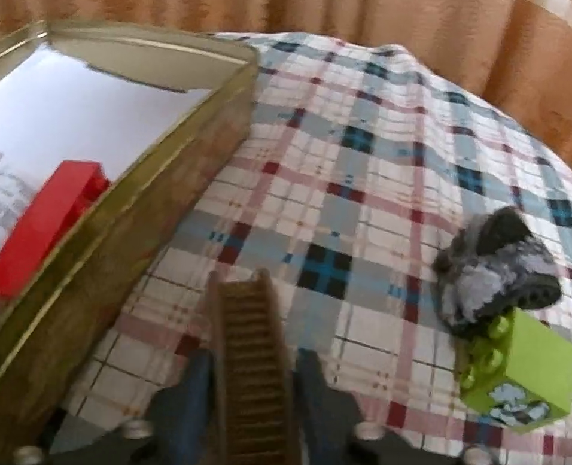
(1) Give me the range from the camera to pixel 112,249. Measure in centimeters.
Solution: Its depth is about 10.8 centimeters.
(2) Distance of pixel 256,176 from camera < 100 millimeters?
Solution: No.
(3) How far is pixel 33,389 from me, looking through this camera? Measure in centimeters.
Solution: Looks like 8.2 centimeters.
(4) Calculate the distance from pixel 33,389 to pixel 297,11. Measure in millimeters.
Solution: Straight line: 536 millimeters.
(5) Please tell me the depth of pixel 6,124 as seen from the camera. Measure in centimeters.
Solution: About 17.7 centimeters.
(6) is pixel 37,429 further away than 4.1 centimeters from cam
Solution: Yes.
